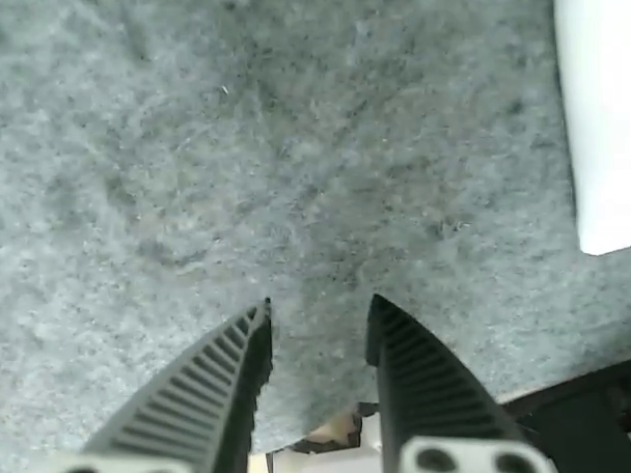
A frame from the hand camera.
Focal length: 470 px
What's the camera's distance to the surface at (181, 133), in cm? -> The depth of the surface at (181, 133) is 14.2 cm.
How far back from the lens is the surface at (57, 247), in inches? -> The surface at (57, 247) lies at roughly 6.4 in from the camera.
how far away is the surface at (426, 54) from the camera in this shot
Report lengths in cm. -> The depth of the surface at (426, 54) is 13.4 cm.
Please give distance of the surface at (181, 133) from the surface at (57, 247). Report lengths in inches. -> The distance separating the surface at (181, 133) and the surface at (57, 247) is roughly 2.5 in.
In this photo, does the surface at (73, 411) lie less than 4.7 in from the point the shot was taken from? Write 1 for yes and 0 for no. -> 0
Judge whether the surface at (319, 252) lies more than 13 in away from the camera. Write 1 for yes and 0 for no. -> 0
